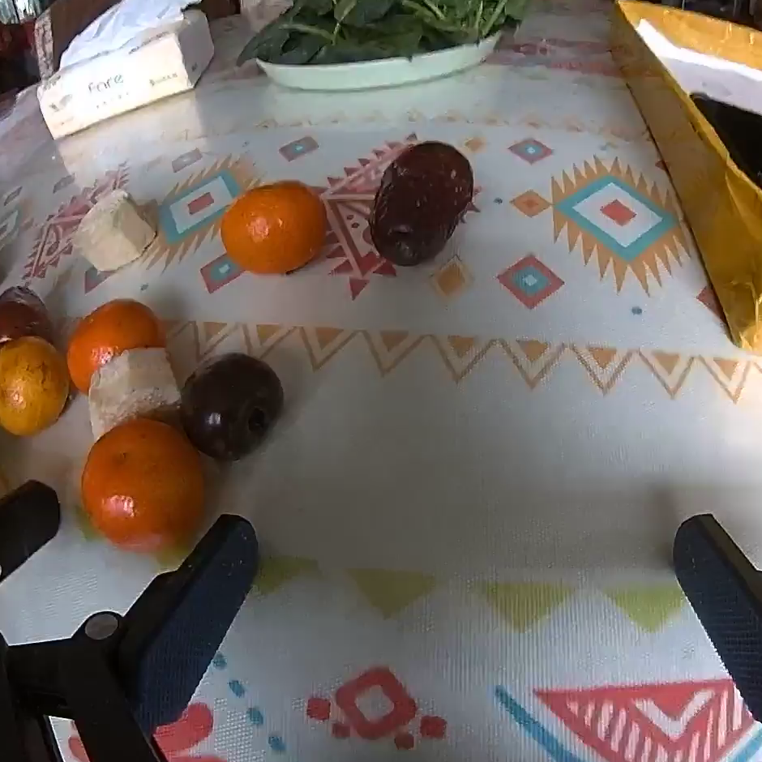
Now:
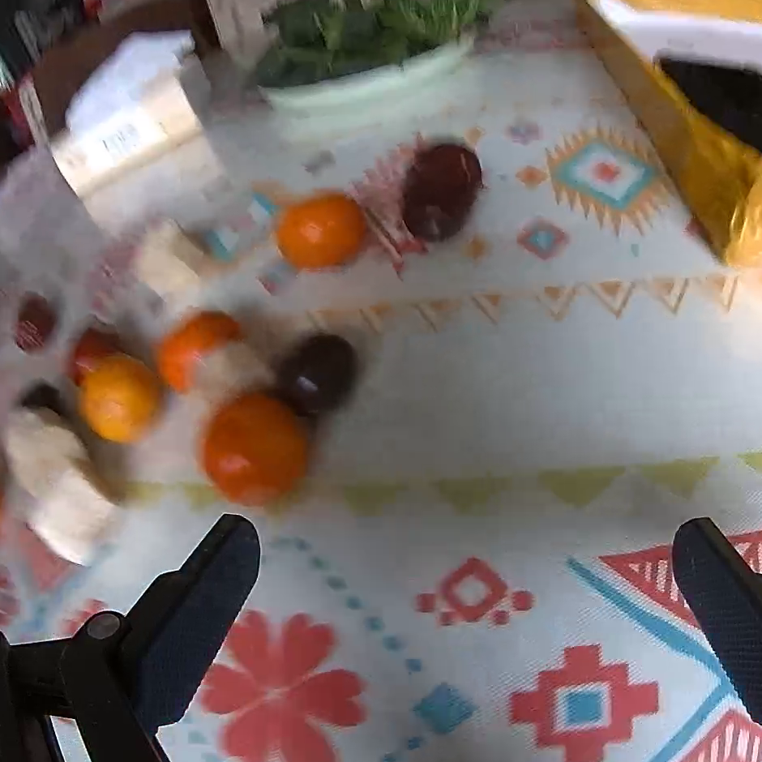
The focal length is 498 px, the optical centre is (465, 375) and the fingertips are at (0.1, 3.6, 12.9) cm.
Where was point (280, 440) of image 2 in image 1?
[175, 482]
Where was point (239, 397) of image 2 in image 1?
[134, 419]
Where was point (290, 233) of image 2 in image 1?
[236, 225]
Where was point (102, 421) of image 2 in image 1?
[4, 412]
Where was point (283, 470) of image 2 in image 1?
[173, 520]
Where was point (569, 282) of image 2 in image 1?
[553, 338]
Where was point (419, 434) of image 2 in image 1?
[341, 503]
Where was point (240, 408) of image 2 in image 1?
[134, 432]
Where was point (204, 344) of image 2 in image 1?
[115, 342]
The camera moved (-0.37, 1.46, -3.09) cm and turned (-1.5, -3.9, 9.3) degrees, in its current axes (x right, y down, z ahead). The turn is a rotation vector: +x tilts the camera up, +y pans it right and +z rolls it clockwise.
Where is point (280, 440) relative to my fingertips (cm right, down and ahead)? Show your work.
In image 1: (175, 482)
Lens distortion: too large to triangulate
Depth by eye ≈ 13.7 cm
Right of the camera ≈ -5.4 cm
Down from the camera ≈ 1.9 cm
Offset = (right, down, depth) − fingertips = (-5.4, 1.9, 13.7) − (0.1, 3.6, 12.9) = (-5.5, -1.7, 0.8) cm
Between the fingers? no
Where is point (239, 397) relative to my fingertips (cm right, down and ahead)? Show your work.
In image 1: (134, 419)
Lens distortion: too large to triangulate
Depth by eye ≈ 14.1 cm
Right of the camera ≈ -6.9 cm
Down from the camera ≈ 0.7 cm
Offset = (right, down, depth) − fingertips = (-6.9, 0.7, 14.1) − (0.1, 3.6, 12.9) = (-7.0, -2.9, 1.2) cm
Between the fingers? no
